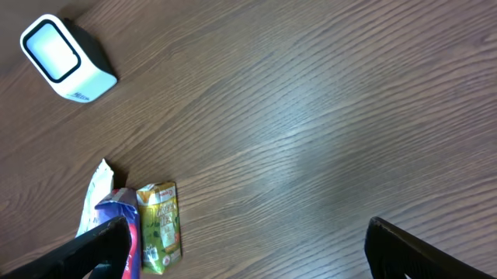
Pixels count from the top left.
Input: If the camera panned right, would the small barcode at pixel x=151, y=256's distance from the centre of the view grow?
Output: Yes
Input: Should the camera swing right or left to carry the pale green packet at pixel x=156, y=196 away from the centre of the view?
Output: Right
